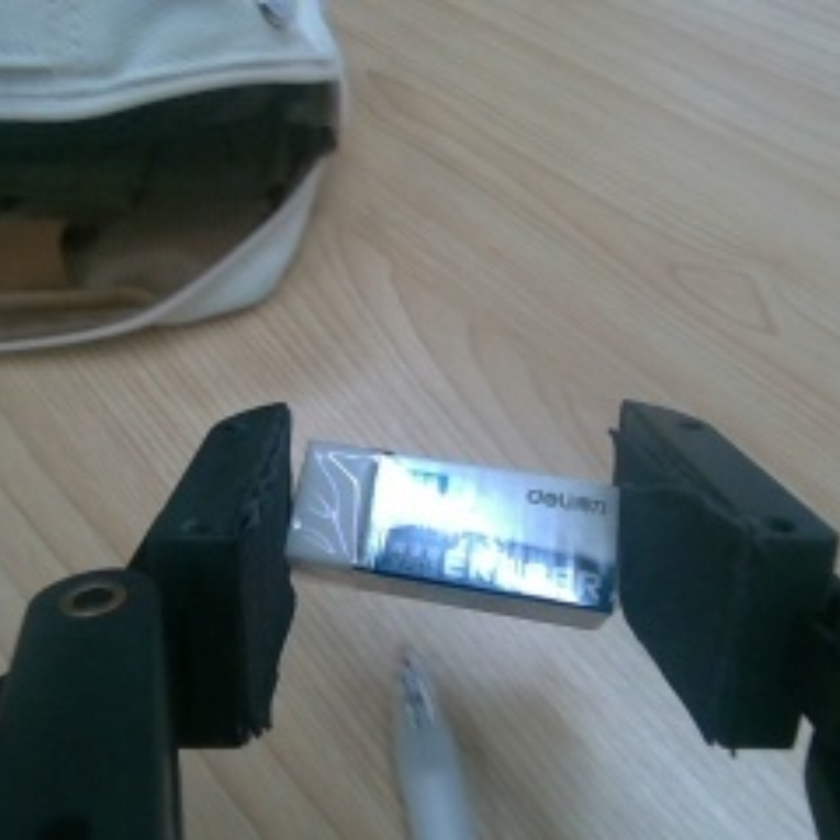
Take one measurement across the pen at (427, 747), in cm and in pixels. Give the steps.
Actual span ≈ 1.0 cm
Edges: (397, 753), (452, 743)
Span in pixels = √((452 - 397)² + (753 - 743)²) = 56 px
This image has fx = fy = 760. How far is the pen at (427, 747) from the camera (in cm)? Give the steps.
Depth = focal length · actual span / span in pixels = 760 · 1.0 / 56 = 13.6 cm
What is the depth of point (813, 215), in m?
0.205
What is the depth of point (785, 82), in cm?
23.4
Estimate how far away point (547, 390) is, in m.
0.184
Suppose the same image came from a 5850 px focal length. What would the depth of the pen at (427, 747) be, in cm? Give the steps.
Depth = focal length · actual span / span in pixels = 5850 · 1.0 / 56 = 104.5 cm
